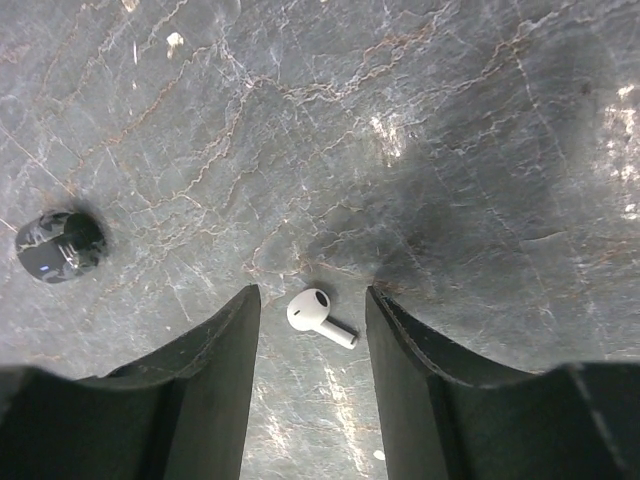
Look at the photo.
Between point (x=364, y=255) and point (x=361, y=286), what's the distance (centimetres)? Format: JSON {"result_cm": 1.4}
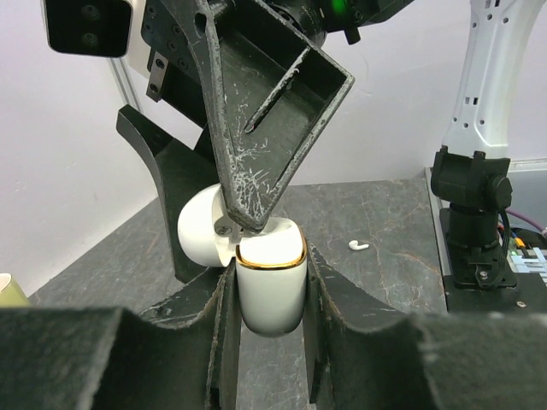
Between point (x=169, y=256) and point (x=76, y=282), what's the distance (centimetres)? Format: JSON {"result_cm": 17.9}
